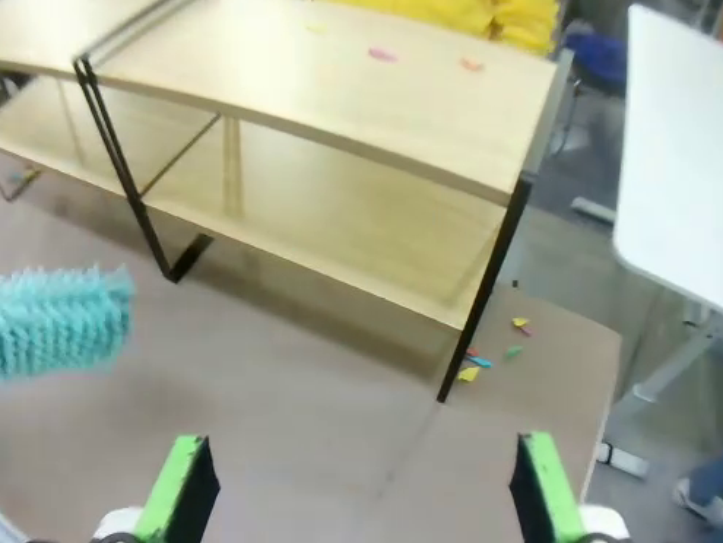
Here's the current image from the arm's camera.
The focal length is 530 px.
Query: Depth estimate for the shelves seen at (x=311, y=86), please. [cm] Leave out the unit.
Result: 42.7
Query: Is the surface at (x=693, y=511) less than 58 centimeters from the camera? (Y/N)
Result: N
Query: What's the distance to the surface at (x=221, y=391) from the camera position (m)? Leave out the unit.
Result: 0.612
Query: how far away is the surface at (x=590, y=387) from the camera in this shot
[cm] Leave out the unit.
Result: 63.0
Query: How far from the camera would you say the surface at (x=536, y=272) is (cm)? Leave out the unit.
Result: 156.9
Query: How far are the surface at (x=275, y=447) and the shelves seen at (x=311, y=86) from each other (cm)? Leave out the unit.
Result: 38.5
